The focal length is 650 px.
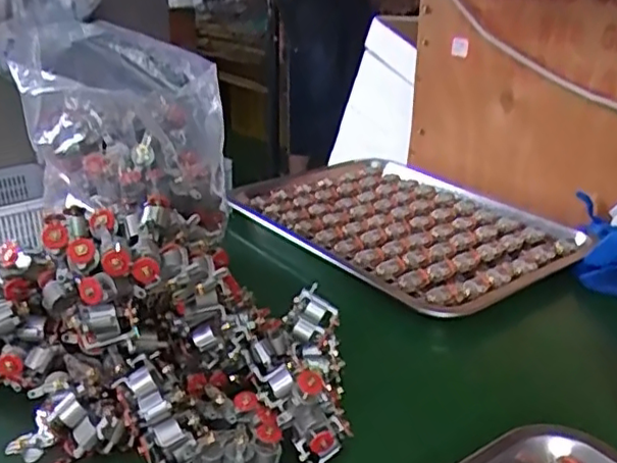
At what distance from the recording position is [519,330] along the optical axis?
1.802 feet

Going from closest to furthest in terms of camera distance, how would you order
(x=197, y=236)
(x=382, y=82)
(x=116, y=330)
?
(x=116, y=330), (x=197, y=236), (x=382, y=82)

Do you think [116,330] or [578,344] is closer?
[116,330]

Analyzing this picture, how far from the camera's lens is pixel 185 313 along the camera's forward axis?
1.295 feet

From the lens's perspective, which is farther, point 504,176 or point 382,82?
point 382,82

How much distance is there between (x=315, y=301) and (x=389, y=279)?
156 millimetres

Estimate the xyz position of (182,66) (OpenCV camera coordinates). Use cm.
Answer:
(-10.1, -13.2, 52.0)

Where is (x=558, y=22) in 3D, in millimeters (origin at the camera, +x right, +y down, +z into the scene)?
(261, -218, 679)

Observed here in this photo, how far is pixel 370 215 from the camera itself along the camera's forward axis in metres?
0.704

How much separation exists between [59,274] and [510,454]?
280 mm

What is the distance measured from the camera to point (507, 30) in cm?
73.3

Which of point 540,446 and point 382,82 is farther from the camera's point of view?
point 382,82

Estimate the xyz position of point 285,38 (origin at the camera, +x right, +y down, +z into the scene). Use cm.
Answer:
(-7.5, -61.5, 206.5)

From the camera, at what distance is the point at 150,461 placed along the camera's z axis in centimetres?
37.0

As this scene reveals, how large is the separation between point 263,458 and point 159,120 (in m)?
0.248

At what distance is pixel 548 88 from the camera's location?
69.5 centimetres

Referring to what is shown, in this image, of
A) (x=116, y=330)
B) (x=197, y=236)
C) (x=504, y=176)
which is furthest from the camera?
(x=504, y=176)

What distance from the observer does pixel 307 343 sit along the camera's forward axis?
17.54 inches

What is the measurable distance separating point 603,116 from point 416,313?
302mm

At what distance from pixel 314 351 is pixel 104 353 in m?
0.140

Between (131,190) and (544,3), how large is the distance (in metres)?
0.485

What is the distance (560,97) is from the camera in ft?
2.253

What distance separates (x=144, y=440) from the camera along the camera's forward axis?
0.366 m
